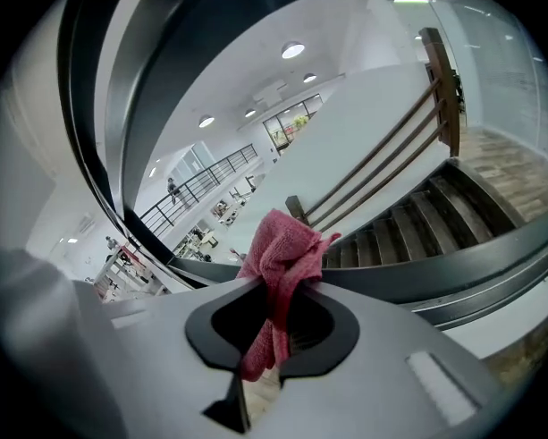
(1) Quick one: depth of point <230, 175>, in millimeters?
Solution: 5333 mm.
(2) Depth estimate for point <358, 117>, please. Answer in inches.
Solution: 34.1 in.
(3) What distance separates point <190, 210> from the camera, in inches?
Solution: 147.8 in.
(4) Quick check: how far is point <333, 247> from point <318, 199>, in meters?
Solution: 0.747 m.
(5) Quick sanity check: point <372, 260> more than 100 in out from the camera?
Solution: No.
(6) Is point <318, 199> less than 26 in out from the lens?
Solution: No.
